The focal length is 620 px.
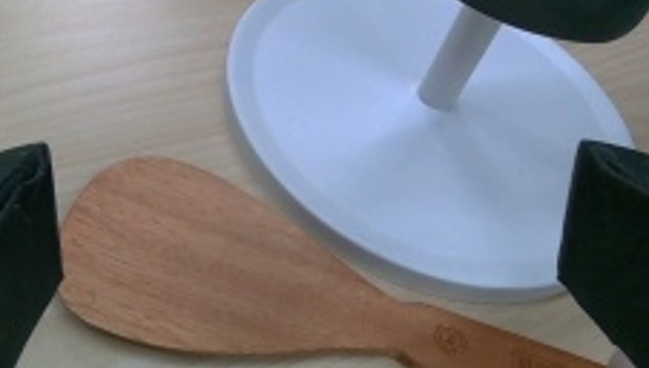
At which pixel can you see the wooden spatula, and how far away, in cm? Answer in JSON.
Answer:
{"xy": [245, 280], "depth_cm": 22.4}

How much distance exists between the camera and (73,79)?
0.263 m

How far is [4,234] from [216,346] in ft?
0.465

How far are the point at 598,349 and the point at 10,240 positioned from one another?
241 millimetres

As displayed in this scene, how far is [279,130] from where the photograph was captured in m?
0.266

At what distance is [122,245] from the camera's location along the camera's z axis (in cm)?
21.6

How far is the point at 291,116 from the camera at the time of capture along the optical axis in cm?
27.3

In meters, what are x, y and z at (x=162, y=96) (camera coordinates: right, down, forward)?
(-0.073, -0.039, 0.272)

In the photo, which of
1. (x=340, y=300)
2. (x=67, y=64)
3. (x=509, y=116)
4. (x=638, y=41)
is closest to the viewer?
(x=340, y=300)

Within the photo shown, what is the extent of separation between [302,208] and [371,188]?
33mm

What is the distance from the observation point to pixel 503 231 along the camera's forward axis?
0.269 metres

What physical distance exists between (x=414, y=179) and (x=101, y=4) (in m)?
0.175

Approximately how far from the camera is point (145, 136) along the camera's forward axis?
256mm

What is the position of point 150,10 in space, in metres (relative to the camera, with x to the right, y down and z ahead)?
(-0.089, -0.089, 0.305)

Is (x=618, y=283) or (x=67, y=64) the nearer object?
(x=618, y=283)

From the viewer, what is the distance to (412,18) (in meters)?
0.344

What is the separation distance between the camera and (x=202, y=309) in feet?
0.698

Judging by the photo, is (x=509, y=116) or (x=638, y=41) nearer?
(x=509, y=116)
